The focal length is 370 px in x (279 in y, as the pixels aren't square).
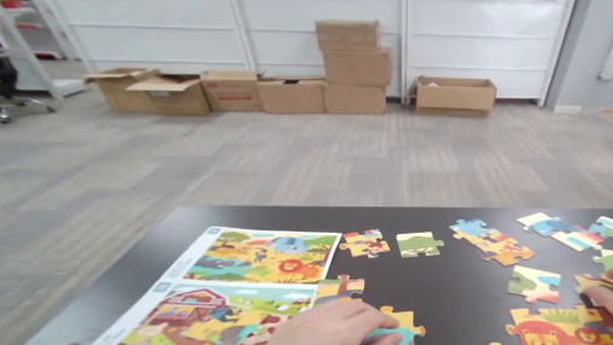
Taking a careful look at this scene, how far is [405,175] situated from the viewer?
71.68 inches

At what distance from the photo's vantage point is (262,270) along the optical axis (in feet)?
1.498

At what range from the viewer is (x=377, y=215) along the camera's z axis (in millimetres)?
1552

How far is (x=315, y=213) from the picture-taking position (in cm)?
165.0

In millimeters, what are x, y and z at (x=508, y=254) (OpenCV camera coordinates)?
(248, 133, 408)

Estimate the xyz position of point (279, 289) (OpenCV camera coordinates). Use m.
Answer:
(-0.031, 0.172, 0.417)

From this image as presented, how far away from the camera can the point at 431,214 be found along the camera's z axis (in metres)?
1.534

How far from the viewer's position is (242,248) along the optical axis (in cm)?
50.6

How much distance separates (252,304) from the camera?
39.9 centimetres

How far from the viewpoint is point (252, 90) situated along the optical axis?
2.985 metres

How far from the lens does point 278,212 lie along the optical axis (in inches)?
66.94

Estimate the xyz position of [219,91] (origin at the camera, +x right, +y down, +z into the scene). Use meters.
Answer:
(-0.549, -0.713, 3.007)
